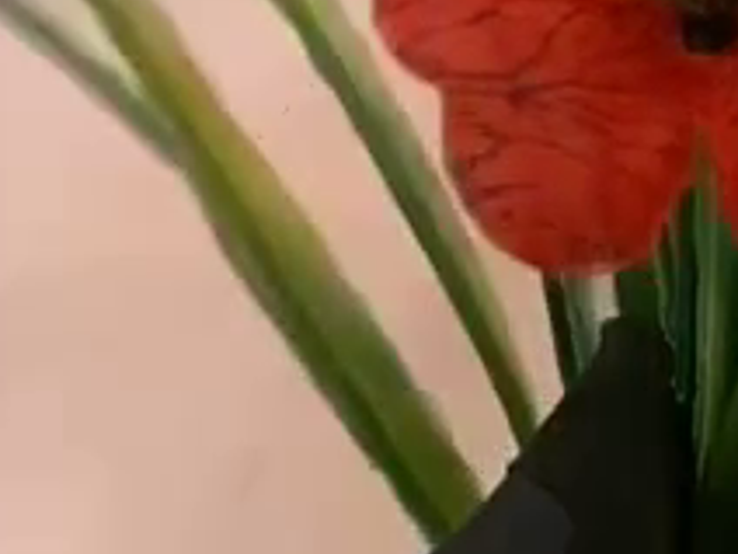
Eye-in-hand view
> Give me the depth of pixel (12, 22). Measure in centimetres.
I'd estimate 34.1 cm.
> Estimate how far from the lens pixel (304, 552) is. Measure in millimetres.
It's 312 mm away.
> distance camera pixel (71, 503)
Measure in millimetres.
Looks like 317 mm.
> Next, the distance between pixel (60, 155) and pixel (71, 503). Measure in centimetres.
That's roughly 9.5 cm.
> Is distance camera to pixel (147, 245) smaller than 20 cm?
no
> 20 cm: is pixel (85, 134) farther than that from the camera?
yes
